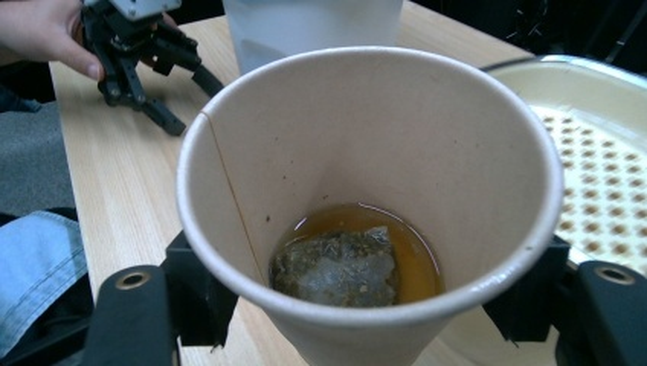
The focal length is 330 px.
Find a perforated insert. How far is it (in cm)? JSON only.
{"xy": [603, 221], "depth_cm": 14.8}
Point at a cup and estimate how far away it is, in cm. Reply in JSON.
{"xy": [280, 28], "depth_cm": 30.7}
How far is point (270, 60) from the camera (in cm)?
34.4
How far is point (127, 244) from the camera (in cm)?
26.1
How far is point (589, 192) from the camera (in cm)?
16.1
